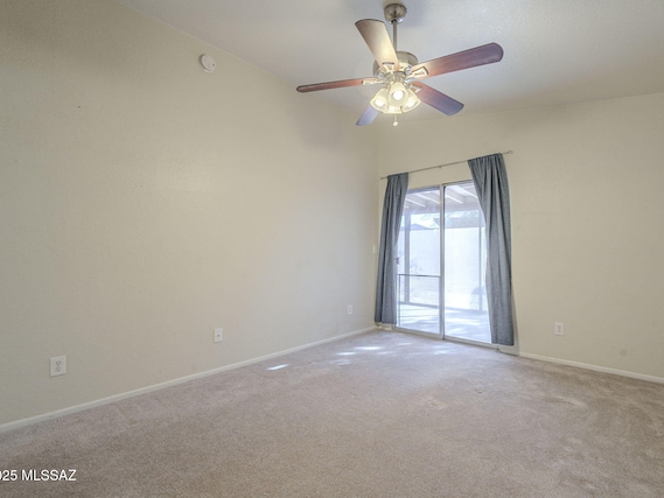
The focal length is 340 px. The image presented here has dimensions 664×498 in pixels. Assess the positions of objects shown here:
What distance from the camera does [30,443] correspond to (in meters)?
2.03

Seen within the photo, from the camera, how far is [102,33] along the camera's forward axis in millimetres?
2512

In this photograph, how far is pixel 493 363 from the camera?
10.9 ft

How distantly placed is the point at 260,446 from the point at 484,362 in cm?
238

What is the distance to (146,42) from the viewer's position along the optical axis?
2.72 meters

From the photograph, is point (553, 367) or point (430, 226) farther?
point (430, 226)

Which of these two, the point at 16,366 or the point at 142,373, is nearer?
the point at 16,366

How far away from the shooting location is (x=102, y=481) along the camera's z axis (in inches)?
66.6

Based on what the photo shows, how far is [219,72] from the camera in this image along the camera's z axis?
10.3ft

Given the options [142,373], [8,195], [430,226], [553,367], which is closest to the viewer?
[8,195]

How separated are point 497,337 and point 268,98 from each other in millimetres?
3450

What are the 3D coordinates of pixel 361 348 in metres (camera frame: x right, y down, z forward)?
(0.34, 1.12, 3.88)

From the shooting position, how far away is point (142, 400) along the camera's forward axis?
258 centimetres

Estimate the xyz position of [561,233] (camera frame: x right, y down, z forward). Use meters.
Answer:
(2.29, -0.15, 3.32)

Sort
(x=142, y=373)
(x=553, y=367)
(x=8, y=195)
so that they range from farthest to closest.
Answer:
1. (x=553, y=367)
2. (x=142, y=373)
3. (x=8, y=195)

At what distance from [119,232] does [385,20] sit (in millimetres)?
2412

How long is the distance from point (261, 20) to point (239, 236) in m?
1.76

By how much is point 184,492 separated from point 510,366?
9.46 ft

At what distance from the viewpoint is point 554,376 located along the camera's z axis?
2975mm

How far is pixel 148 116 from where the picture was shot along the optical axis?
2.74 m

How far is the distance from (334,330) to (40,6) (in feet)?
12.2

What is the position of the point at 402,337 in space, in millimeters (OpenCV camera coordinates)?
(896, 1125, 4333)

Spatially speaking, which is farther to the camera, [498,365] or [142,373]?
[498,365]
